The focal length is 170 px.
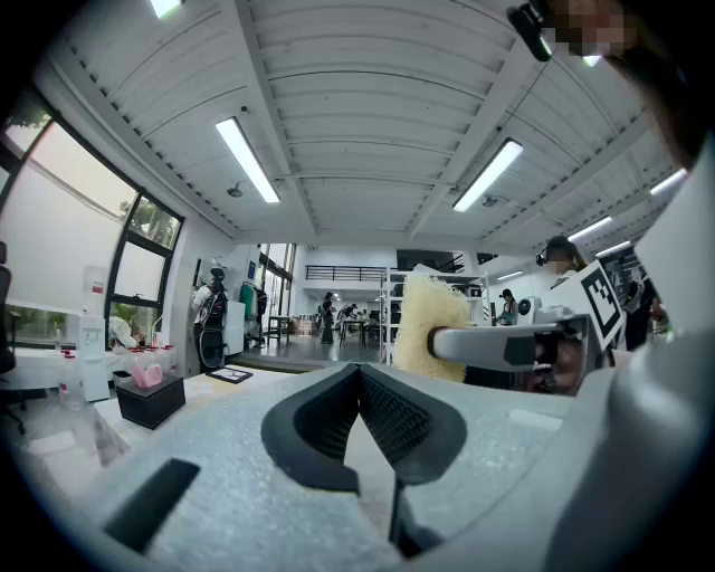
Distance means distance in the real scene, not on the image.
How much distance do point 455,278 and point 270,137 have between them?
11.027 feet

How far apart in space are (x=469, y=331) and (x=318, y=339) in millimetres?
5290

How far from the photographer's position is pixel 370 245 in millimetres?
3432

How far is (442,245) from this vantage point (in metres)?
3.438

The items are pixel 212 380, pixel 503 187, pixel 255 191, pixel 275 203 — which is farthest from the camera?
pixel 275 203

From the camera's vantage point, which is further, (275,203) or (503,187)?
(275,203)

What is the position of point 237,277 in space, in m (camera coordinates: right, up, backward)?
(-2.781, 0.070, -3.420)

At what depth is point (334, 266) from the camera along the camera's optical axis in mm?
4906

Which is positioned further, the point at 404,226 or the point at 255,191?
the point at 404,226

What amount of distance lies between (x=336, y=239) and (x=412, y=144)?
2.262 m

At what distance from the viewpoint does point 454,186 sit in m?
1.813

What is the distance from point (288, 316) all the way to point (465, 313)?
17.120ft

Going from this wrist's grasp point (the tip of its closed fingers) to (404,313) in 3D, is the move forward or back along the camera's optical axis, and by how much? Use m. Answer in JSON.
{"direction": "forward", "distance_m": 0.027}

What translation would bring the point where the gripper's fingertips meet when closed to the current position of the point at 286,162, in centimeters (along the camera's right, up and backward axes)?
(-80.6, 137.8, -147.2)

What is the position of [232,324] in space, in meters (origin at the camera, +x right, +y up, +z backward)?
(-2.416, -0.851, -2.779)

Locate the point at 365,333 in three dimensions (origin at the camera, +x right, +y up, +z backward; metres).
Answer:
(0.241, -1.612, -5.002)

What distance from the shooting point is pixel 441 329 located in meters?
0.113

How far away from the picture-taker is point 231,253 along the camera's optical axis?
327.4 centimetres

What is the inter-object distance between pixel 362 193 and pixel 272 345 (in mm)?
4042

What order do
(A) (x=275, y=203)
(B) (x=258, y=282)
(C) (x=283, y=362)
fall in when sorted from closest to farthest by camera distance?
(A) (x=275, y=203) → (C) (x=283, y=362) → (B) (x=258, y=282)

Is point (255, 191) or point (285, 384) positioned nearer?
point (285, 384)

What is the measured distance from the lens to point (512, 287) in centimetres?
408.7

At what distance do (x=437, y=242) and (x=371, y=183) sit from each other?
2.063 meters

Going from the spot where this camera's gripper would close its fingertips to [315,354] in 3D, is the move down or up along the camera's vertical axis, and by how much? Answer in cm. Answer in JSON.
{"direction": "down", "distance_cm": 161.8}

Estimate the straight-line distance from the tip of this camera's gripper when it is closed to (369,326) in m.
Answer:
4.987

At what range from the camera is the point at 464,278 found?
2.855 m

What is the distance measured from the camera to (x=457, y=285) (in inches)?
114.67
